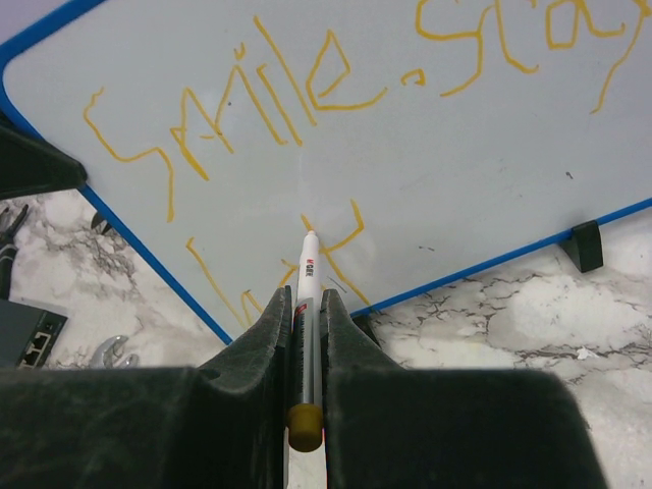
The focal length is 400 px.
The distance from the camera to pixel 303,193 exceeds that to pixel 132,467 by 0.177 meters.
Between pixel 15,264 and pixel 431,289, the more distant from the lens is pixel 15,264.
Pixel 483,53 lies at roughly 0.175 meters from the camera.
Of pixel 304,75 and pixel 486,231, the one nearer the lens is pixel 304,75.
